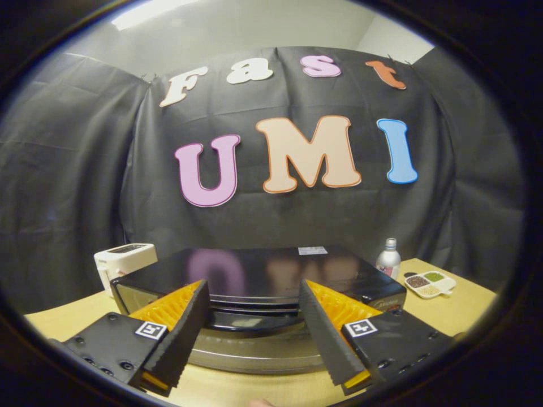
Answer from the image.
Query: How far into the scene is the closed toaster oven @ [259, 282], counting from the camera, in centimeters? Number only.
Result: 19
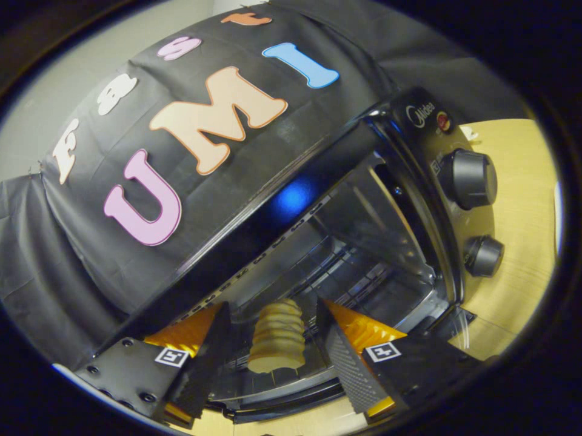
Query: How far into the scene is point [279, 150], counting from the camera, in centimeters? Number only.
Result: 52
